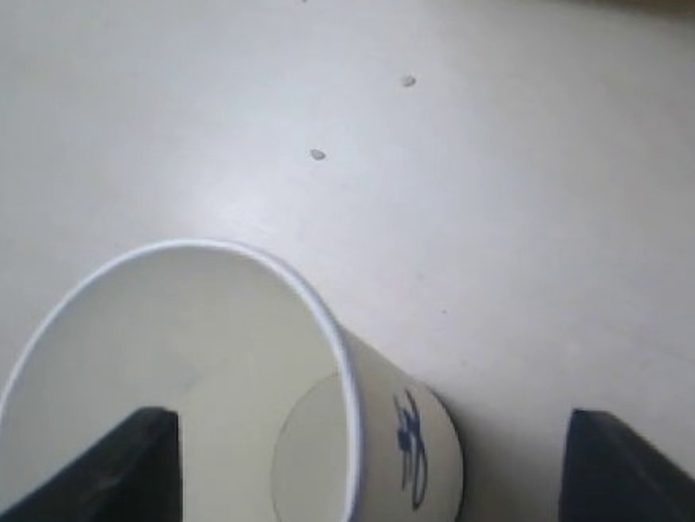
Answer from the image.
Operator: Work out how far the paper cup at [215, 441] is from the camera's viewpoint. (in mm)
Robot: 196 millimetres.
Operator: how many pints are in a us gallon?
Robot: there are 8 pints in a us gallon.
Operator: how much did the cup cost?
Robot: i can't tell what it cost from a photo.
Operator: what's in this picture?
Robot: a close-up from above of a pale cup with some dark markings on its side, on a light surface with a few small specks, with dark gripper fingers at the bottom edge.
